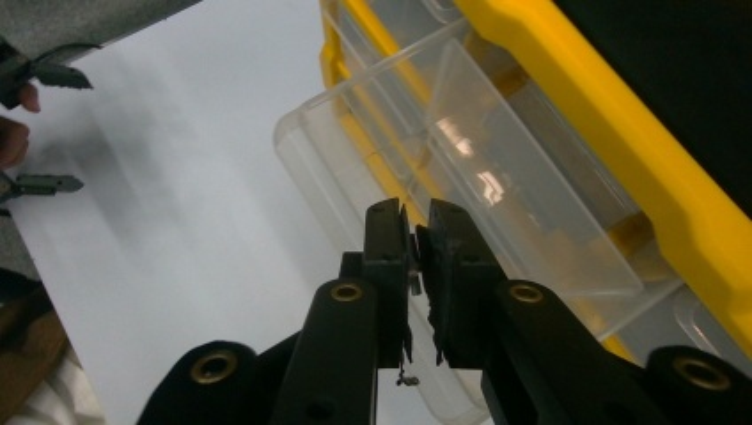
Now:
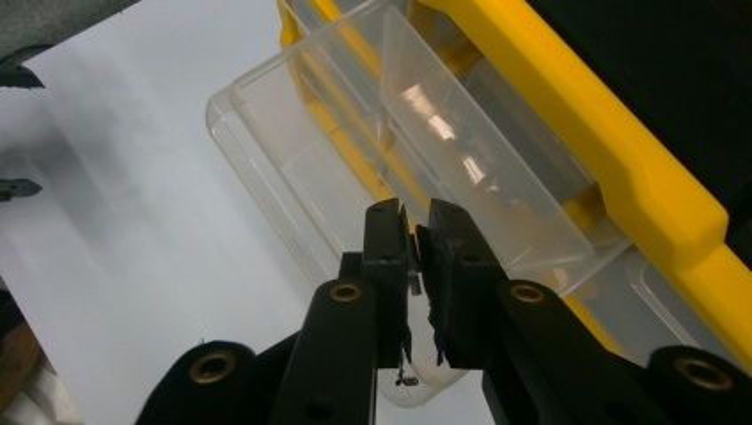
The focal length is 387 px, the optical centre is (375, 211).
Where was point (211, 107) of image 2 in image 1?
[280, 125]
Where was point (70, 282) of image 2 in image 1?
[99, 276]
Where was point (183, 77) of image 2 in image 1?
[220, 83]
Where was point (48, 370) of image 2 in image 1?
[71, 361]
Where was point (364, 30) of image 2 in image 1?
[423, 59]
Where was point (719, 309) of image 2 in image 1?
out of view
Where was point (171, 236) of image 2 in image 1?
[198, 237]
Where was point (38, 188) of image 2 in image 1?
[80, 185]
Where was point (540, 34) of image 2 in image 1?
[603, 76]
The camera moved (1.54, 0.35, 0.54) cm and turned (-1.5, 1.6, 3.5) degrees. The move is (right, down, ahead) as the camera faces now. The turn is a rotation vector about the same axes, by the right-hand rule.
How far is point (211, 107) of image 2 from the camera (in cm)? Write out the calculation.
Match in image 1: (280, 125)
Lens distortion: small
With the camera's turn undone = (280, 125) rotated by (1.5, -1.6, -3.5) degrees = (262, 120)
Disparity in x = 262 - 211 = 51 px
Pixels from centre = 262 - 375 = -113 px
Depth = (focal length * move right - pixels from centre * move ahead) / disparity = (387 * 1.54 - (-113) * 0.54) / 51 = (595.98 - (-61.02)) / 51 = 657 / 51 = 12.9 cm
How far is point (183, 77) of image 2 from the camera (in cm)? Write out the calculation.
Match in image 1: (220, 83)
Lens distortion: small
With the camera's turn undone = (220, 83) rotated by (1.5, -1.6, -3.5) degrees = (198, 80)
Disparity in x = 198 - 183 = 15 px
Pixels from centre = 198 - 375 = -177 px
Depth = (focal length * move right - pixels from centre * move ahead) / disparity = (387 * 1.54 - (-177) * 0.54) / 15 = (595.98 - (-95.58)) / 15 = 691.56 / 15 = 46.1 cm
